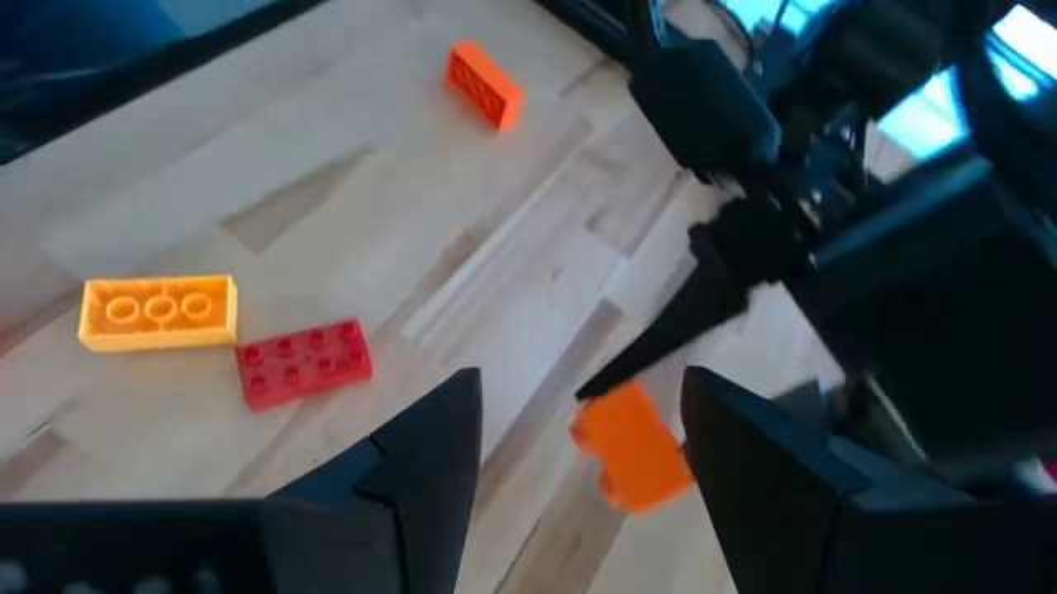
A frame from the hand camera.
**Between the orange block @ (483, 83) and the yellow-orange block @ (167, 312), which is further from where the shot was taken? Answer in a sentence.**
Of the yellow-orange block @ (167, 312) and the orange block @ (483, 83), the camera is farther from the orange block.

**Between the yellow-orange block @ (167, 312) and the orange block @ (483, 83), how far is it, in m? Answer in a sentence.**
The Euclidean distance from the orange block @ (483, 83) to the yellow-orange block @ (167, 312) measures 0.258 metres.

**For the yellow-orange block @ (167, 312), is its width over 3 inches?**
No.

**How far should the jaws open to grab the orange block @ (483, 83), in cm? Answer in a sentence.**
To fit around the orange block @ (483, 83), the fingers should spread 3.3 centimetres.

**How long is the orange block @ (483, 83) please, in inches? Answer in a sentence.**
The true length of the orange block @ (483, 83), not its pixel size, is 2.8 inches.

